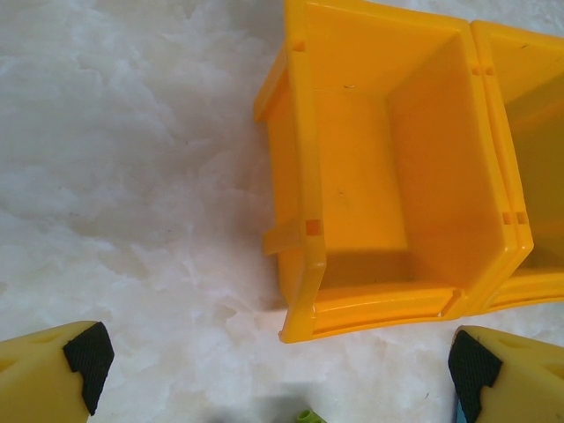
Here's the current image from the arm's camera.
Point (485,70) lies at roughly 20.4 centimeters from the camera.
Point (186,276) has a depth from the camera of 20.6 centimeters.
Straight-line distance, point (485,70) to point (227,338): 22.1 centimeters.
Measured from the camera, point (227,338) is 20.6 centimeters away.
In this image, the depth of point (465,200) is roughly 21.3 centimeters.
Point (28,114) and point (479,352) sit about 24.1 centimeters from each other.
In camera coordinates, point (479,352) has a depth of 8.1 centimeters.
